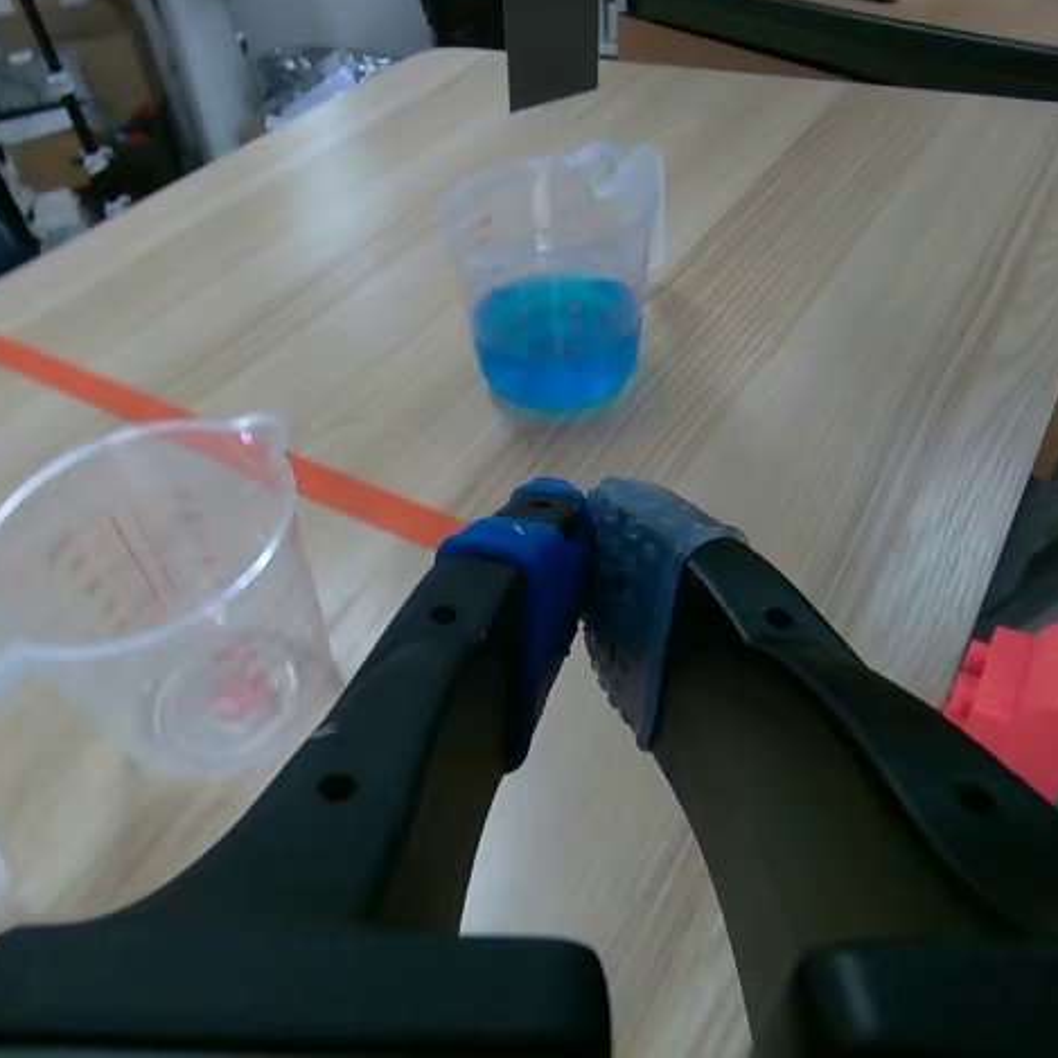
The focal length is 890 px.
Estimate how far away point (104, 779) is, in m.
0.292
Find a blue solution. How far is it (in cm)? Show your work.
Position in the image: (553, 337)
Opposite edges: (474, 344), (637, 344)
Apparent span = 637 - 474 = 163 px
Actual span ~ 7.2 cm
Depth = focal length * actual span / apparent span = 890 * 7.2 / 163 = 39.3 cm
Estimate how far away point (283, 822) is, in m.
0.065
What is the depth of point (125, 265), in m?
0.572
